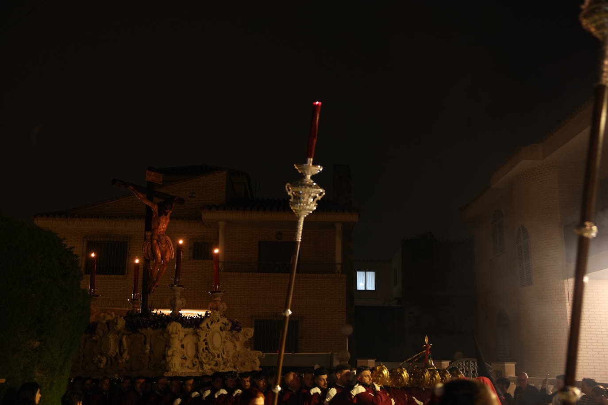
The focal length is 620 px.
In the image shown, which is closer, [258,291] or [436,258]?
[258,291]

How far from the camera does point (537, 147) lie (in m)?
17.5

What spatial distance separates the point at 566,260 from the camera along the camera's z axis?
1678 centimetres

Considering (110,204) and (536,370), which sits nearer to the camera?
(536,370)

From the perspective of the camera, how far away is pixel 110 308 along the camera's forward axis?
2016cm

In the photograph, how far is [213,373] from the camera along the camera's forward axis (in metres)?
9.81

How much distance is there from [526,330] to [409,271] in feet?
34.6

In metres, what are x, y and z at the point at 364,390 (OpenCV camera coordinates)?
(0.78, 2.40, 7.87)

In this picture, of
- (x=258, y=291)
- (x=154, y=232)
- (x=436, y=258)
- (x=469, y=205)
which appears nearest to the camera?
(x=154, y=232)

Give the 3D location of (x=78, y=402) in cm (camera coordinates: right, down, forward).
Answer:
(-230, 204, 629)

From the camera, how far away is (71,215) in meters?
21.7

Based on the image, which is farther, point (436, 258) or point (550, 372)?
point (436, 258)

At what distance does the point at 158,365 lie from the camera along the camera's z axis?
9703mm

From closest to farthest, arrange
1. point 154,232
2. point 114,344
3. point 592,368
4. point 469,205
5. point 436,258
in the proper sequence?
point 114,344 → point 154,232 → point 592,368 → point 469,205 → point 436,258

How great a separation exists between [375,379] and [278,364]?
5.42 m

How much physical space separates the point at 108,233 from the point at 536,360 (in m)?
14.6

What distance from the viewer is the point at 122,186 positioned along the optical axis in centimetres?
1175

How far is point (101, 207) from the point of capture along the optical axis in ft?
72.8

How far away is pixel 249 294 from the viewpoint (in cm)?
2064

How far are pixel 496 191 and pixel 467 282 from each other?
8.86 meters

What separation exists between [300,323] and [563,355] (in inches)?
320

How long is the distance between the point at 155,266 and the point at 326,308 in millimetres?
9956

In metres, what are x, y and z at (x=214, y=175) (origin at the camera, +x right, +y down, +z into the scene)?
(-3.29, -1.00, 22.66)
